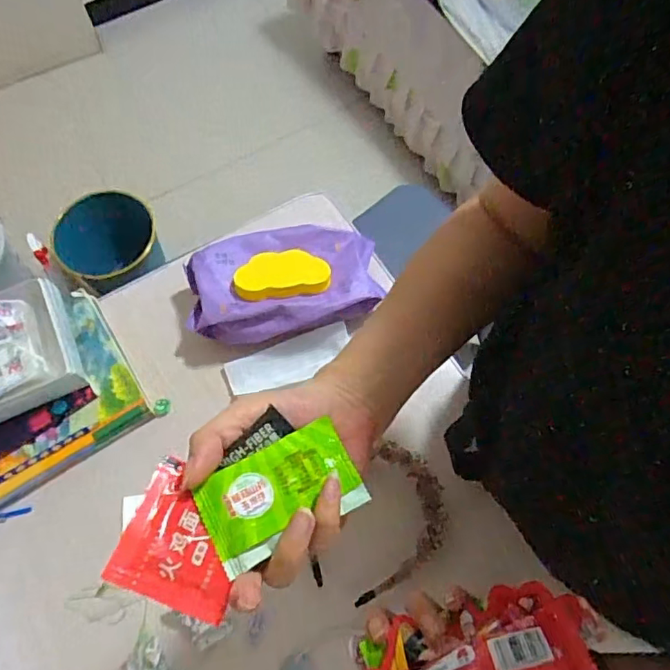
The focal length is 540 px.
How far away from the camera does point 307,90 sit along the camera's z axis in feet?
5.817

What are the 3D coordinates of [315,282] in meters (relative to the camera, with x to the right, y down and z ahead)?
(-0.023, -0.061, 0.637)

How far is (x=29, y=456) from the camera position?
0.606 m

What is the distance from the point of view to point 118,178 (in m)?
2.173

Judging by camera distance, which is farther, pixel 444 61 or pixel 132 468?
pixel 444 61

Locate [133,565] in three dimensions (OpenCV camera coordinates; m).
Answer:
(-0.097, 0.111, 0.261)

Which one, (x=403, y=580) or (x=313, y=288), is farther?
(x=313, y=288)

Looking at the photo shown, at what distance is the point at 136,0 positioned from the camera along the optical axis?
1.958 metres

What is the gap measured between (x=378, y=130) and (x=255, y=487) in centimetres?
160.2

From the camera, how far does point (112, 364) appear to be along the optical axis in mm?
655

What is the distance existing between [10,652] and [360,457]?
0.449 meters

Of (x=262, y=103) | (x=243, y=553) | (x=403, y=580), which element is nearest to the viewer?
(x=243, y=553)

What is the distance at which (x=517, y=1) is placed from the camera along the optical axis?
127.6 cm

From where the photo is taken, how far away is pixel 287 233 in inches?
26.70

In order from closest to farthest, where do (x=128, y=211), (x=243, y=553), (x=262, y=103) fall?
(x=243, y=553), (x=128, y=211), (x=262, y=103)

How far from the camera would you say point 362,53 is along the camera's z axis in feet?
5.555

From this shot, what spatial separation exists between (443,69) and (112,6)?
51.55 inches

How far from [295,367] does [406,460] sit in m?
0.173

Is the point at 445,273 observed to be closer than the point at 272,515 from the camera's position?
No

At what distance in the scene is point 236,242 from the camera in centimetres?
66.9

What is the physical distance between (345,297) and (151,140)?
1896 mm

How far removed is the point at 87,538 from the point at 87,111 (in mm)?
1757

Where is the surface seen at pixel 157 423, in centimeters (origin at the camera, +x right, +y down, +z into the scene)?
(-20.9, 10.5, 64.3)
